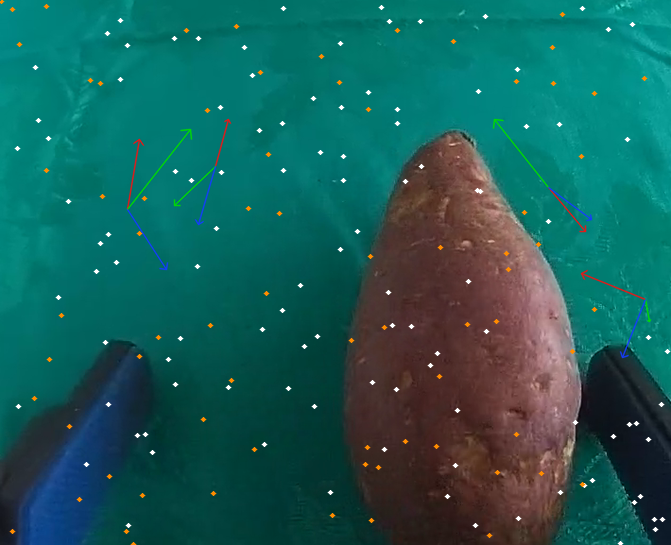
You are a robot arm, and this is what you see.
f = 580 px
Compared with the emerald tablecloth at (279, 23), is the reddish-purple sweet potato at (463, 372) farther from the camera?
no
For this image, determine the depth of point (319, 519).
around 106 millimeters
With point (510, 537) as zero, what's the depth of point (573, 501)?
around 25 millimeters
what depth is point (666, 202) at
around 137 millimeters
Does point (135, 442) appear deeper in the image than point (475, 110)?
no
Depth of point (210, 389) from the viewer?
around 120 millimeters
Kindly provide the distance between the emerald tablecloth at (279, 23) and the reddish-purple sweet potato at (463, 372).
around 139 millimeters
